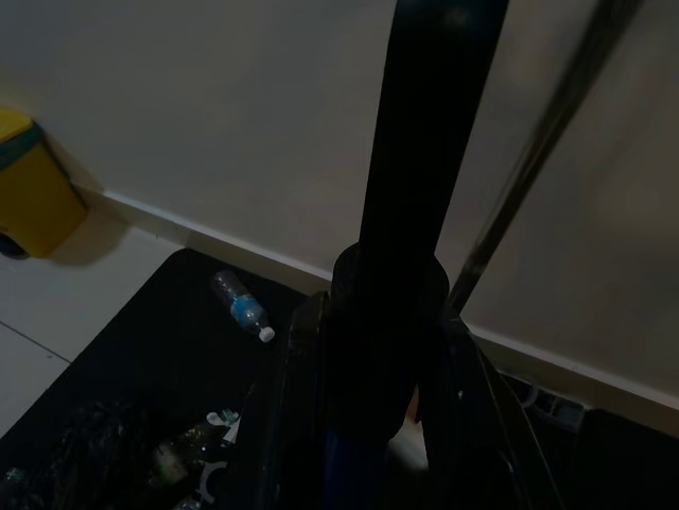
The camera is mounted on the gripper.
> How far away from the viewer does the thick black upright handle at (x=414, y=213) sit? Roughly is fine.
The thick black upright handle at (x=414, y=213) is at a depth of 7 centimeters.
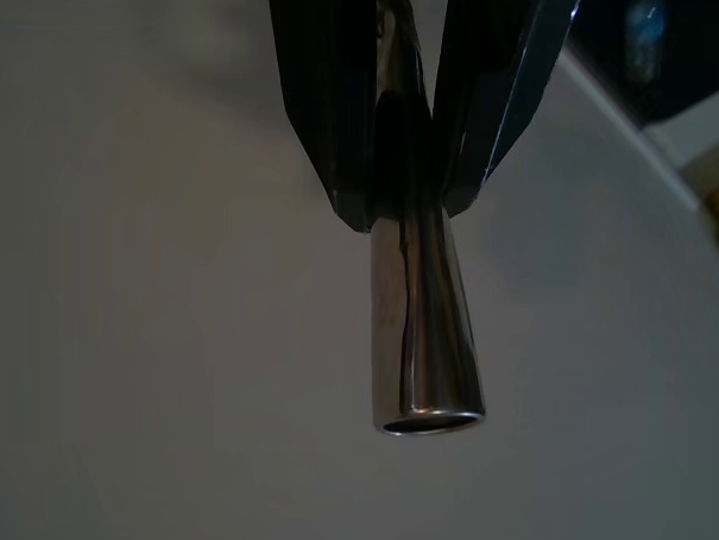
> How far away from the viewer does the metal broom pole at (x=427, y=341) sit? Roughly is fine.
The metal broom pole at (x=427, y=341) is at a depth of 7 centimeters.
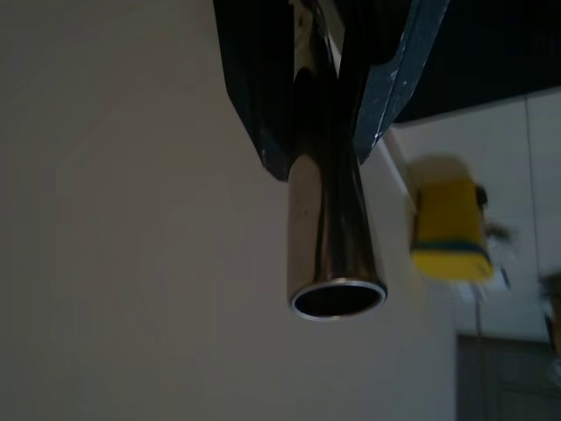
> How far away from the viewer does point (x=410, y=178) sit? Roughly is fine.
Point (x=410, y=178) is at a depth of 102 centimeters.
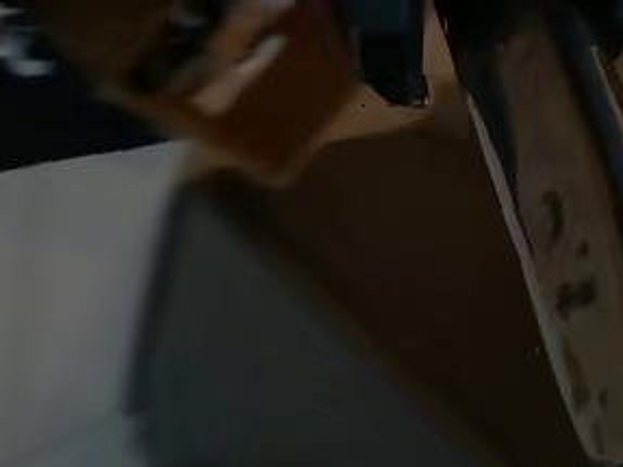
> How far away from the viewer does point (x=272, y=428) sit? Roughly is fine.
Point (x=272, y=428) is at a depth of 91 centimeters.
